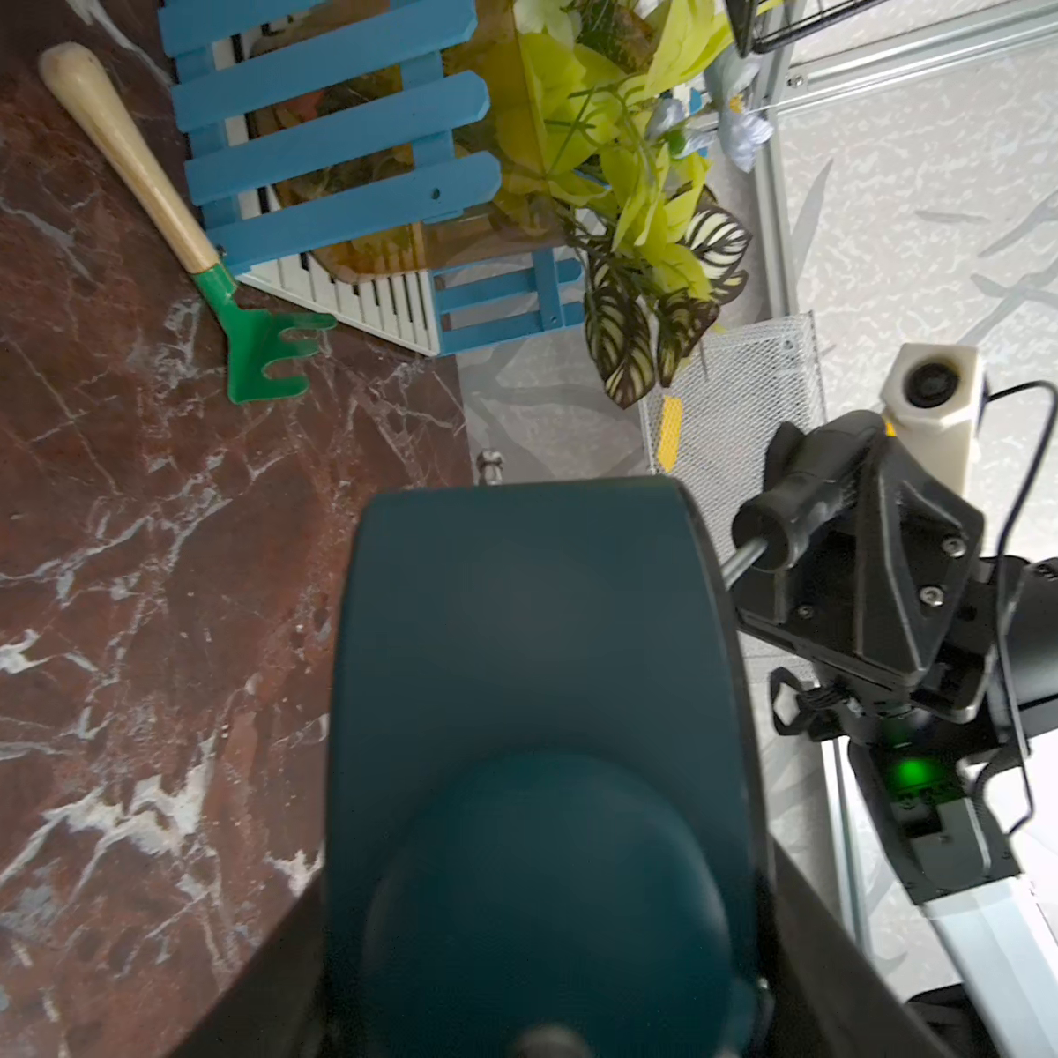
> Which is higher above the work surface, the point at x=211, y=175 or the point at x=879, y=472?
point at x=879, y=472
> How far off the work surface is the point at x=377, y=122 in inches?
4.4
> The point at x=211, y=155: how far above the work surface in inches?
0.7
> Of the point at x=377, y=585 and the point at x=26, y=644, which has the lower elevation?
point at x=26, y=644
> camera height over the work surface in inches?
9.3
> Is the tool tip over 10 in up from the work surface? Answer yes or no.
no
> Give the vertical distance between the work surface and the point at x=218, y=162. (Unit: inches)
0.8
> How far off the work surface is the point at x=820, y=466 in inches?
11.1
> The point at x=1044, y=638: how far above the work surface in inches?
15.2
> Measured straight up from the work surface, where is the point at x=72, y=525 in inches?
0.0
